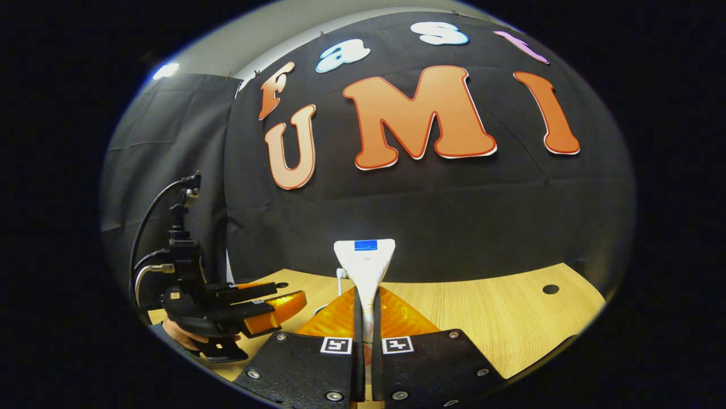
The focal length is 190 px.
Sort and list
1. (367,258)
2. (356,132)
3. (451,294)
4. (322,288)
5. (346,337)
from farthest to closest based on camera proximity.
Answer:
(322,288), (356,132), (451,294), (367,258), (346,337)

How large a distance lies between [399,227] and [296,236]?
0.378m

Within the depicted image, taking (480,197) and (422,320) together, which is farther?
(480,197)

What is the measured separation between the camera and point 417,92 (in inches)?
13.59

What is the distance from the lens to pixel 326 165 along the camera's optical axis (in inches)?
20.05

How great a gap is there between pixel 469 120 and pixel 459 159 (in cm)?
11.2

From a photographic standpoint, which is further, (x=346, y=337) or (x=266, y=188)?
(x=266, y=188)

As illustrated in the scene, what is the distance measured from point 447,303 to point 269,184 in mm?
737

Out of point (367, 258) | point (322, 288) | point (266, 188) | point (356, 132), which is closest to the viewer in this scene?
point (367, 258)

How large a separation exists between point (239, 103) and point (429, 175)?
1101mm

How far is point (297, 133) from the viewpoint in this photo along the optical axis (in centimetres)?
54.1

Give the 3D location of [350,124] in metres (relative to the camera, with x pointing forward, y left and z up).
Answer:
(0.448, 0.040, 0.268)

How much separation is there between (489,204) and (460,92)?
311 millimetres

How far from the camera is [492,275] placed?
14.61 inches

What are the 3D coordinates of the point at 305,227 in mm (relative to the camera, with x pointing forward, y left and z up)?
(593, 204, -67)

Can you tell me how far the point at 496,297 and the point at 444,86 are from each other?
58.9 cm

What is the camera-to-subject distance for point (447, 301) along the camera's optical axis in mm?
352

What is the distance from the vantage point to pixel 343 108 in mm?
446

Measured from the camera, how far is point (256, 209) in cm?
68.2

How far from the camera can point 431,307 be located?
0.343 meters

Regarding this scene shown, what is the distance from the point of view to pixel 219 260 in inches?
24.17

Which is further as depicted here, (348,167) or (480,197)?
(348,167)

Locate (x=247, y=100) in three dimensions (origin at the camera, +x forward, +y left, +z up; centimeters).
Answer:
(64.4, 63.6, 66.8)
